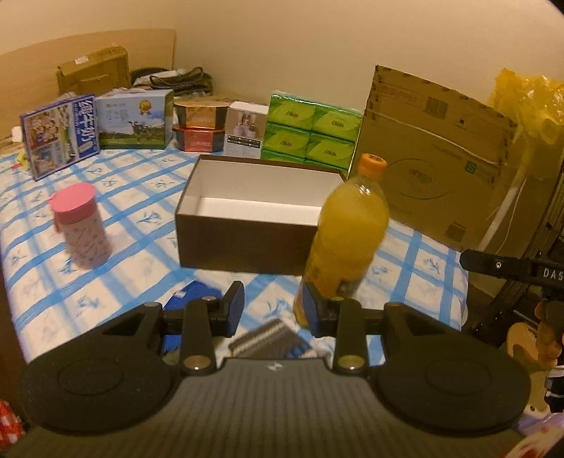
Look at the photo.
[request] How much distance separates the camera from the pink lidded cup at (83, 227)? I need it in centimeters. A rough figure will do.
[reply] 36 centimeters
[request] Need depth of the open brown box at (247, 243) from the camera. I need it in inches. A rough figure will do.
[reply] 17 inches
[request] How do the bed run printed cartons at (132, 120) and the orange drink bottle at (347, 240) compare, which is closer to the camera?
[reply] the orange drink bottle
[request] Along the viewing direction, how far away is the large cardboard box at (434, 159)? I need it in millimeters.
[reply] 560 millimeters
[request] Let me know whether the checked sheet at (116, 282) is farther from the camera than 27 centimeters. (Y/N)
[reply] Y
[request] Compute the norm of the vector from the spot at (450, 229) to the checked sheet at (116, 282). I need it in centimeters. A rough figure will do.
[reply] 79 centimeters
